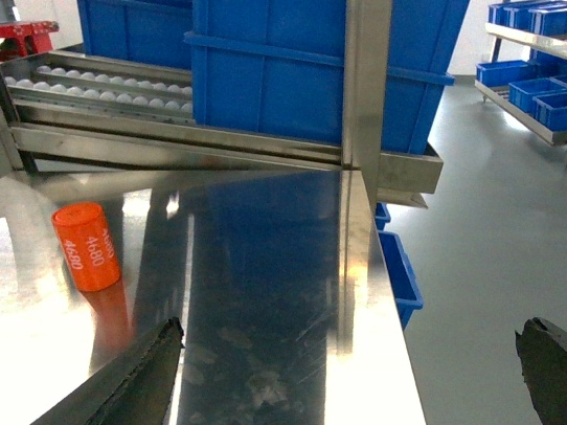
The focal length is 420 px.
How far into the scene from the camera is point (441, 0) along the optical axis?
27.13 inches

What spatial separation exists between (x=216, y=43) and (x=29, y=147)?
1.238 feet

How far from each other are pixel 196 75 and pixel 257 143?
0.554 feet

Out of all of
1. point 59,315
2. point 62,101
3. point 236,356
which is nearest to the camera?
point 236,356

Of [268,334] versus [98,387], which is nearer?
[98,387]

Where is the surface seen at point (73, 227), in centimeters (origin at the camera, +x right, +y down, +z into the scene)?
(-20.3, 1.5, 41.7)

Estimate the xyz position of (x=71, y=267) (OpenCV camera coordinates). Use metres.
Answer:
(-0.219, 0.058, 0.443)

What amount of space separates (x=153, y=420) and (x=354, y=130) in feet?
2.189

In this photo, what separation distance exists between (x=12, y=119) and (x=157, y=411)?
2.731 feet

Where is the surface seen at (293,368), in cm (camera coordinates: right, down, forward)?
(0.9, 13.5, 35.2)

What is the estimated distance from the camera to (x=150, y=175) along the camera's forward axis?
2.446ft

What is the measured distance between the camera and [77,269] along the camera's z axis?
441mm

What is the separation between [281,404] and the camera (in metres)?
0.320

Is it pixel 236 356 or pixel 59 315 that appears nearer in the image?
pixel 236 356

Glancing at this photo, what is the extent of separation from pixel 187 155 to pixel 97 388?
28.39 inches

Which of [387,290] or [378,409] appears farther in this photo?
[387,290]

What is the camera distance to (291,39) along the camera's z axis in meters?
0.748

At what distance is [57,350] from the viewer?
0.380 m

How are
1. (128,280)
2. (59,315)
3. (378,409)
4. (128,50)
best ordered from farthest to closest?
1. (128,50)
2. (128,280)
3. (59,315)
4. (378,409)

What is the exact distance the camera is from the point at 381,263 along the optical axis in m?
0.492

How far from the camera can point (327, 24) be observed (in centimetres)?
73.0

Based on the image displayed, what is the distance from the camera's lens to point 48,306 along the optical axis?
1.428 ft

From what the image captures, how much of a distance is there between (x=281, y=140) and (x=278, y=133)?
46mm
